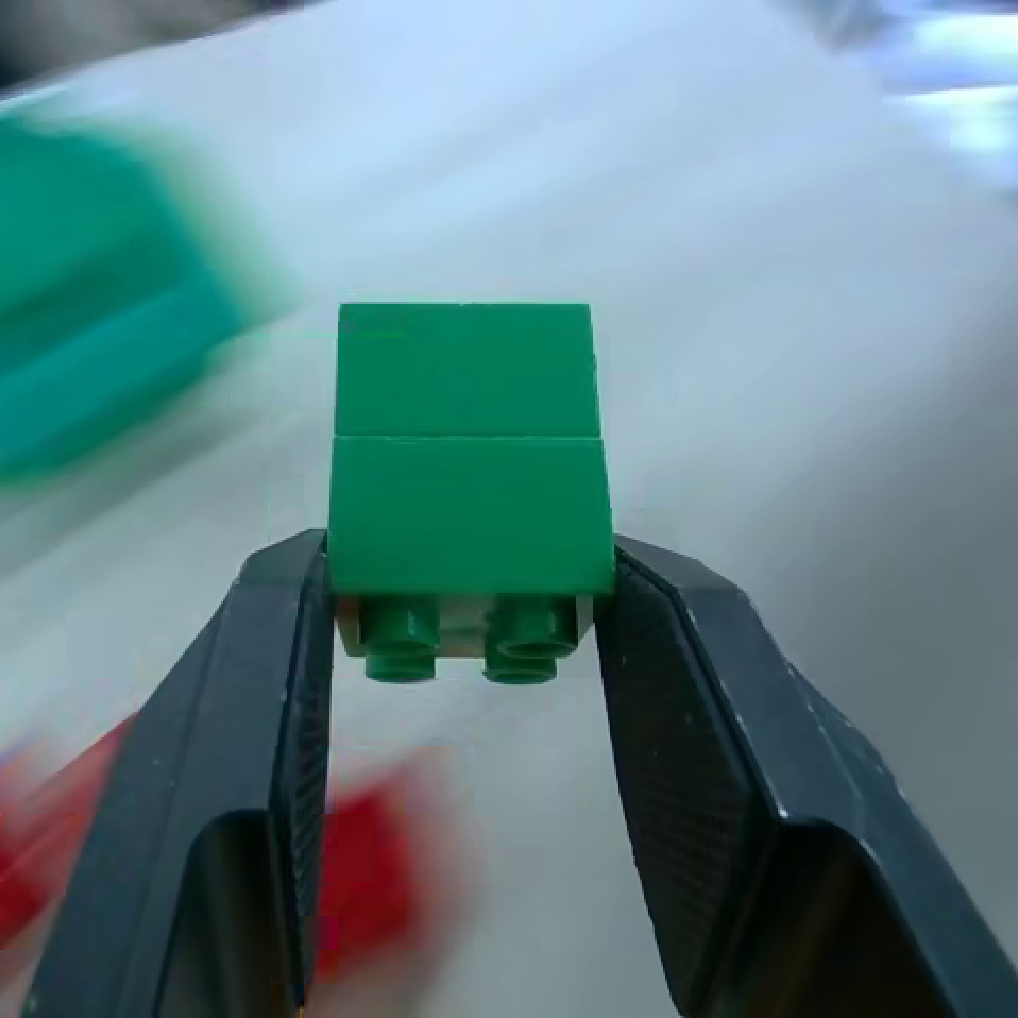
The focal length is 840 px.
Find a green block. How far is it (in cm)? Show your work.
Pixel: (468, 483)
Opposite edges: (471, 655), (474, 304)
Span in the image = √((474 − 471)² + (655 − 304)²) = 351 px
Physical span ≈ 4.2 cm
Depth = focal length × physical span ÷ span in the image = 840 × 4.2 ÷ 351 = 10.1 cm
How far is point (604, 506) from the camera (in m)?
0.090
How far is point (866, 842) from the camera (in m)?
0.055
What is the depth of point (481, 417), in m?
0.095
